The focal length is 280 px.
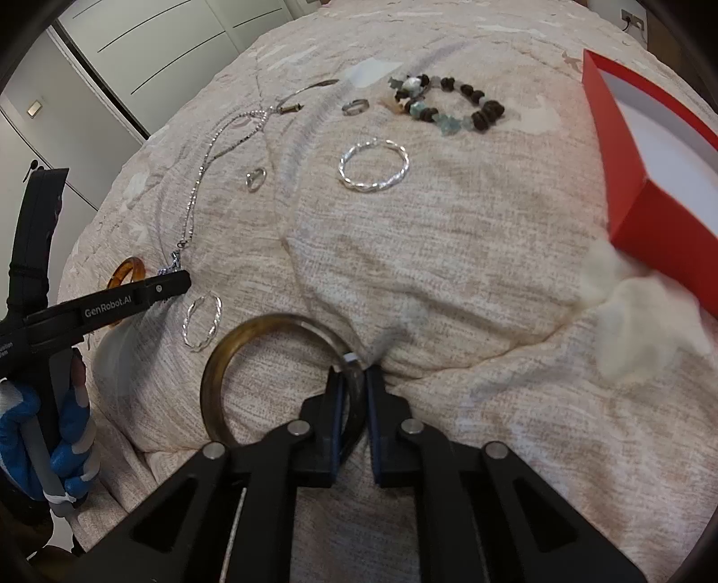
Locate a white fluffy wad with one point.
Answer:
(637, 314)

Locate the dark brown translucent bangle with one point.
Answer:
(229, 352)

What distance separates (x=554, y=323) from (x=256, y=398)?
0.119 m

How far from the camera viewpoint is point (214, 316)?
0.456ft

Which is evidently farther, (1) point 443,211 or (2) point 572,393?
(1) point 443,211

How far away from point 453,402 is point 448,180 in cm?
9.3

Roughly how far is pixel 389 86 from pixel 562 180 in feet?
0.480

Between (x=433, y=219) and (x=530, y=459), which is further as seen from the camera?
(x=433, y=219)

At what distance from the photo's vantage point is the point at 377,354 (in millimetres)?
96

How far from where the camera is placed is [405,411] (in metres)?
0.083

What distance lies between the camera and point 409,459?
0.065 meters

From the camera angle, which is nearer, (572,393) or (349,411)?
(572,393)

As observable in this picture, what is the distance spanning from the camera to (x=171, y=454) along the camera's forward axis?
0.114 m

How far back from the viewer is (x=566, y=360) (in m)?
0.067

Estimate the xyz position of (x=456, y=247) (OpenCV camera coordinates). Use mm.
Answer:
(38, -20, 97)

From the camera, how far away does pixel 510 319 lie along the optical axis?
0.081 m

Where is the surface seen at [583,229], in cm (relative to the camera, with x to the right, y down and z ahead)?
(9.1, -2.9, 8.0)

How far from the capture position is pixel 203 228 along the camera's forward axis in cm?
17.4

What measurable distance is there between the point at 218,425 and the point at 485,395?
110 millimetres
